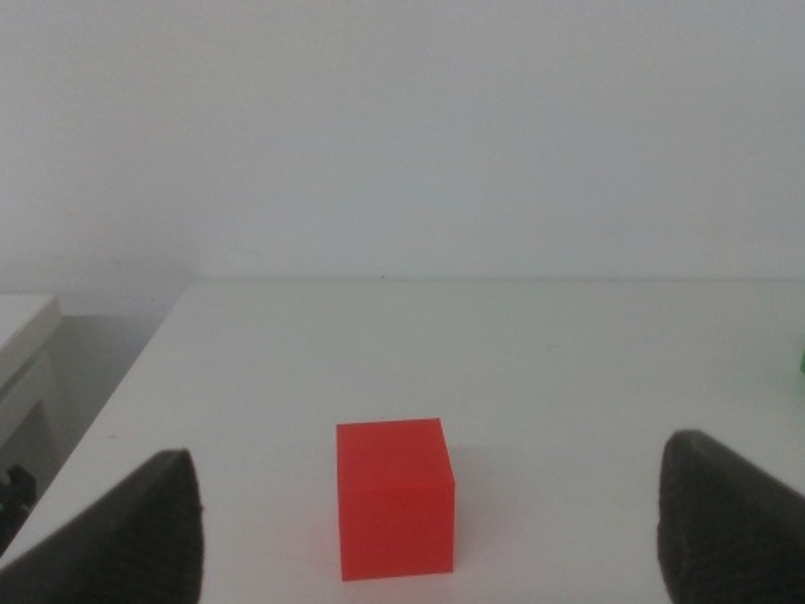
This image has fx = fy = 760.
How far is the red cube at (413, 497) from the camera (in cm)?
33.8
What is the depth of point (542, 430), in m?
0.459
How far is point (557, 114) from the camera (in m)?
0.602
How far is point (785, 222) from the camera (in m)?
0.636
